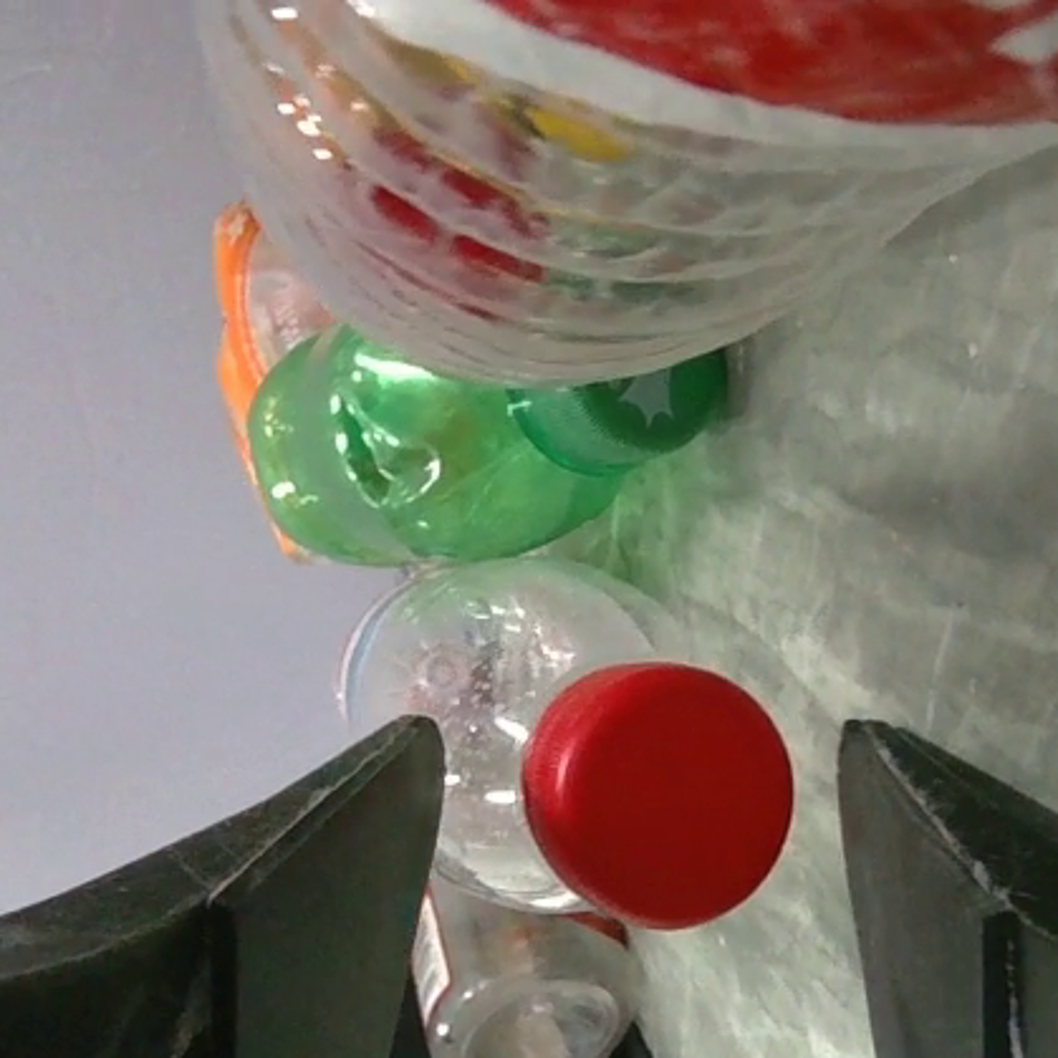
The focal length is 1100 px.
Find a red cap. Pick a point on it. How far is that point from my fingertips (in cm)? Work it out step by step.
Where the fingertips would meet: pixel (644, 739), depth: about 14.9 cm
Red cap: pixel (655, 781), depth: about 12.7 cm
Forward = object depth - fingertip depth = 12.7 - 14.9 = -2.2 cm
Right of the fingertips: about 0.2 cm
Down from the fingertips: about 0.2 cm
Distance = sqrt(forward^2 + right^2 + down^2) = sqrt((-2.2)^2 + 0.2^2 + 0.2^2) = 2.2 cm
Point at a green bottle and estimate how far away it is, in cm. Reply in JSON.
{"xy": [417, 465], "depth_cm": 20.0}
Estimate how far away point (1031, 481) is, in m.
0.113
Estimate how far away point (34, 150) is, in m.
0.448
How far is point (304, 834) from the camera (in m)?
0.097
